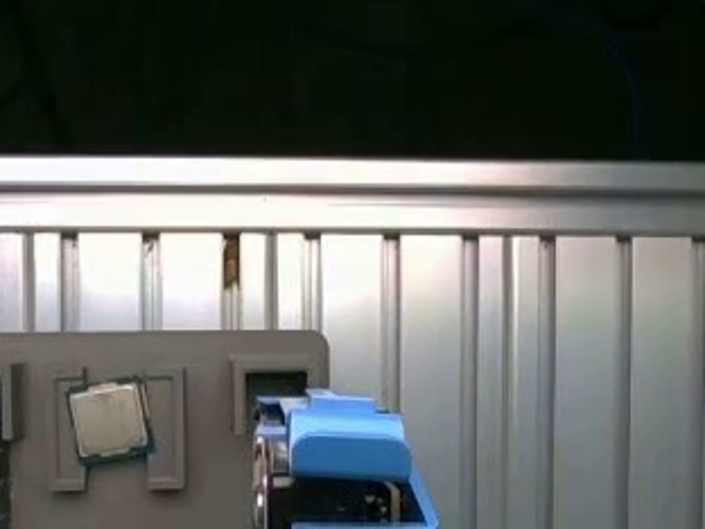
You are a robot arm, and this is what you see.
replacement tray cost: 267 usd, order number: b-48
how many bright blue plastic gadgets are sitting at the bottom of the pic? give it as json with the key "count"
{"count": 1}
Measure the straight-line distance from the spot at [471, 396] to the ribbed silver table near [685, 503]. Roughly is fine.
approx. 126 millimetres
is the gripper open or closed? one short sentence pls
you can't tell, since no gripper fingers are clearly visible in the photo.
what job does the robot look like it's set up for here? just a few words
handling a computer chip
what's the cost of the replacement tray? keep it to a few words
267 usd
